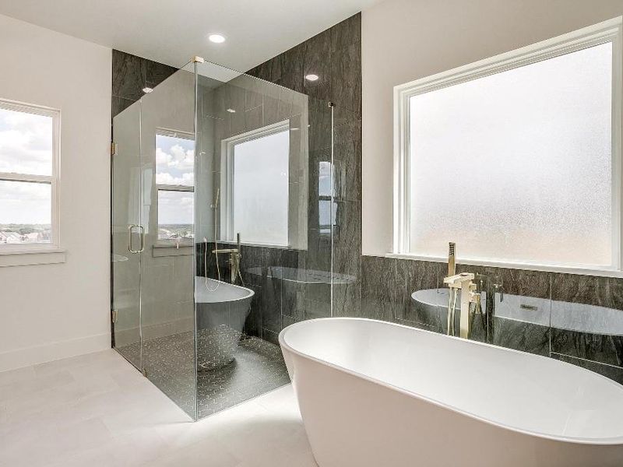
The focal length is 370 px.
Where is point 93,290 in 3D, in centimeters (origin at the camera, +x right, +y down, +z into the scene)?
(-196, 51, 334)

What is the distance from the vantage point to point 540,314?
1.95m

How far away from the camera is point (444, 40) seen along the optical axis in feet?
7.64

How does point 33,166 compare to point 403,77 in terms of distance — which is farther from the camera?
point 33,166

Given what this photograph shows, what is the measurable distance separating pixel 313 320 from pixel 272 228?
2.20ft

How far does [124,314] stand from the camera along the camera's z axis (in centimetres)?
326

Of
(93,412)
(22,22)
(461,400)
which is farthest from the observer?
(22,22)

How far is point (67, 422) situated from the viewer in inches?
85.3

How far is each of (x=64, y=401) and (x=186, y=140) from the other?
73.4 inches

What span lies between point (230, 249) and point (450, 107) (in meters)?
1.68

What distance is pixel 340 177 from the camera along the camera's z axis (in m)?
2.86

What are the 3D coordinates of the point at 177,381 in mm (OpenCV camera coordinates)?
(-909, 1003, 2521)

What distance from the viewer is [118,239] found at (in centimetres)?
328

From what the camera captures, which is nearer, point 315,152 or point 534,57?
point 534,57

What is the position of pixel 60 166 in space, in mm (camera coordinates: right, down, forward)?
(-2104, -564, 3110)

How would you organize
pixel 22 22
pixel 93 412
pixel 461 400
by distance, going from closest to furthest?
pixel 461 400, pixel 93 412, pixel 22 22

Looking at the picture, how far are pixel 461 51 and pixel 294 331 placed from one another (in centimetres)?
194

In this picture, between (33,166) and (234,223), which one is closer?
(234,223)

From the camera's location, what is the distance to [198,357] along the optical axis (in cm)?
225

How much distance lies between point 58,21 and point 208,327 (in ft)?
8.77

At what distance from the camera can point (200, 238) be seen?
7.27ft

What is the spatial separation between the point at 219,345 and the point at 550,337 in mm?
1871

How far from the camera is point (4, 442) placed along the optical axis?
6.43ft
